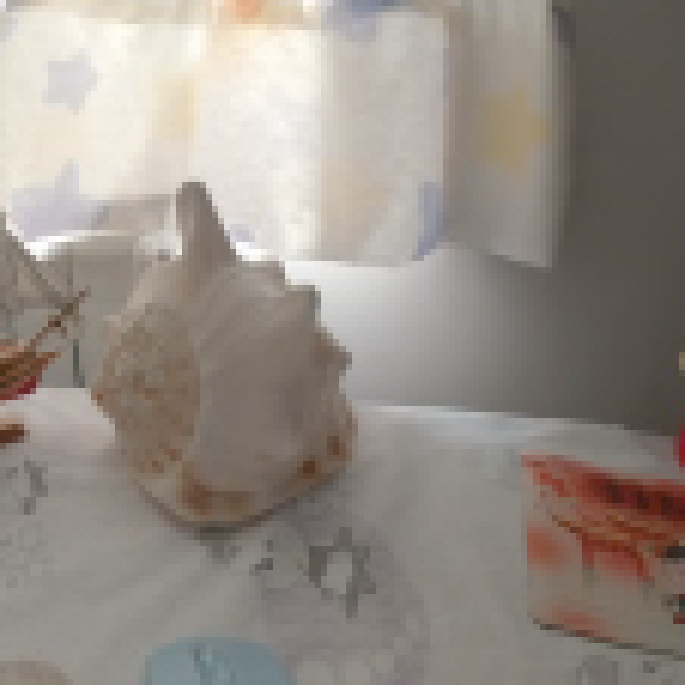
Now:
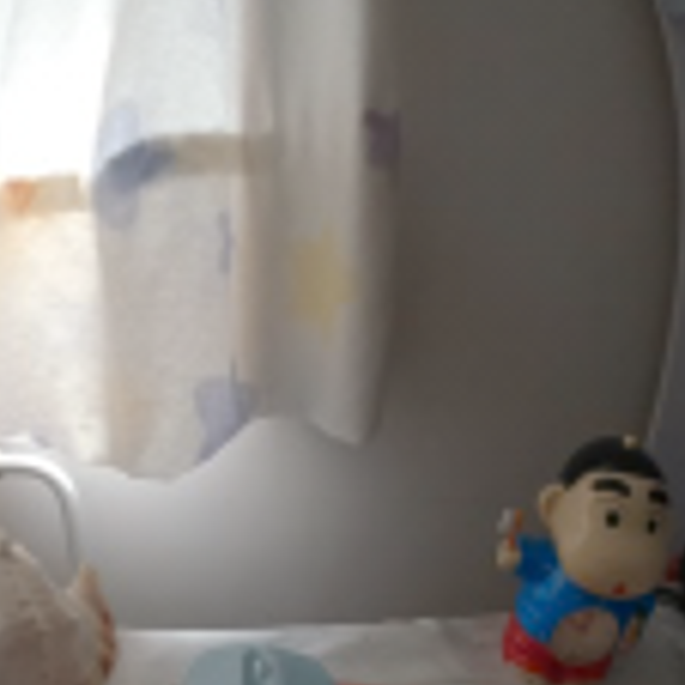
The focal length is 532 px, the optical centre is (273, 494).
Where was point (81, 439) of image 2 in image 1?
[290, 231]
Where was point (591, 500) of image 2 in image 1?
out of view
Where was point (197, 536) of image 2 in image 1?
[372, 355]
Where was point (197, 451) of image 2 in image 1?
[414, 247]
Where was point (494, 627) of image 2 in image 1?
[664, 444]
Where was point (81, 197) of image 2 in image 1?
[306, 19]
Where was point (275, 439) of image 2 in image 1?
[457, 266]
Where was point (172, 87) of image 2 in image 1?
out of view
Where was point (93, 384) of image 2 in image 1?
[310, 179]
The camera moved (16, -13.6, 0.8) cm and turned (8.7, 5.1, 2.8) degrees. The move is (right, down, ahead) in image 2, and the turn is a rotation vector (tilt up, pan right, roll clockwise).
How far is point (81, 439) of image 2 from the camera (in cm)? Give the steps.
In image 1: (290, 231)
Lens distortion: too large to triangulate
Estimated depth ~ 53.2 cm
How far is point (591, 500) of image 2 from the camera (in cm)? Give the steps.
In image 1: out of view, so can't triangulate
Estimated depth ~ 34.5 cm
